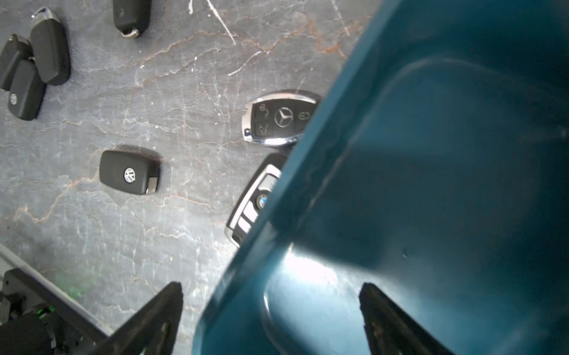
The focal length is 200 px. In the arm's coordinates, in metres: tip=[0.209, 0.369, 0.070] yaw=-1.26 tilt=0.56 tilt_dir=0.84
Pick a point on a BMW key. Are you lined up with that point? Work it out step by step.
BMW key: at (255, 199)
Going straight down, the gripper lands at: (297, 251)
Error right in the picture ≈ -0.028 m
Error up in the picture ≈ 0.036 m
Picture right, in the arm's axes = (cos(yaw), sin(yaw)) = (cos(-1.26), sin(-1.26)) = (0.306, -0.952)
Picture up, in the arm's axes = (-sin(yaw), cos(yaw)) = (0.952, 0.306)
Move = error right × picture right + error up × picture up = -0.028 × (0.306, -0.952) + 0.036 × (0.952, 0.306) = (0.026, 0.038) m
New position = tip + move = (0.209, 0.369) + (0.026, 0.038) = (0.235, 0.407) m
Length of the move = √(0.026² + 0.038²) = 0.046 m
Lined up (within 0.02 m)? 0.046 ≥ 0.02, so no
